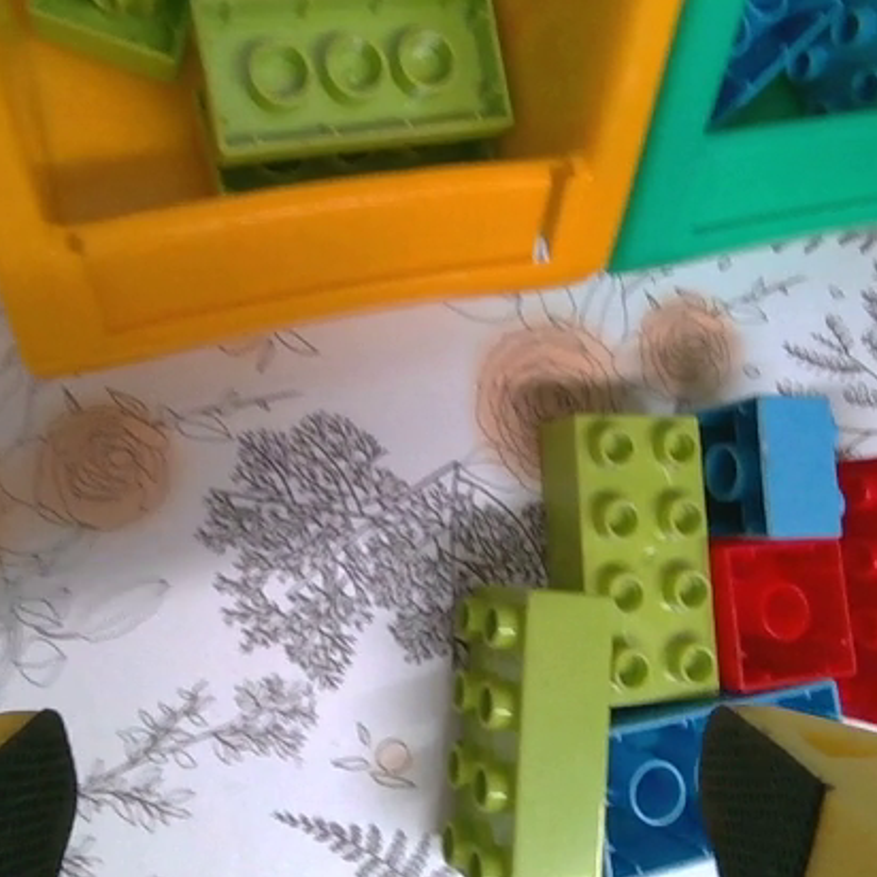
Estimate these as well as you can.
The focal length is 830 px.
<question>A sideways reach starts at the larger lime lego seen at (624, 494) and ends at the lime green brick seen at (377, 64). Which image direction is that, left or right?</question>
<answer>Left</answer>
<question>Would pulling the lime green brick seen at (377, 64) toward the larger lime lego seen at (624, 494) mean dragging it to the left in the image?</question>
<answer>No</answer>
